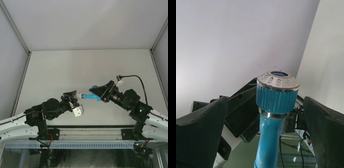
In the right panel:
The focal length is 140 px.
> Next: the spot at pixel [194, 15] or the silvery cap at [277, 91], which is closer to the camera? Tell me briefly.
the silvery cap at [277, 91]
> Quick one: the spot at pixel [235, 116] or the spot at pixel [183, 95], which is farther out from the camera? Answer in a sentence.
The spot at pixel [183, 95] is the more distant one.
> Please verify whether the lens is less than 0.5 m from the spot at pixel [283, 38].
nope
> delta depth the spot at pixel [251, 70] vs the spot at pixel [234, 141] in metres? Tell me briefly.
Around 0.530 m deeper.
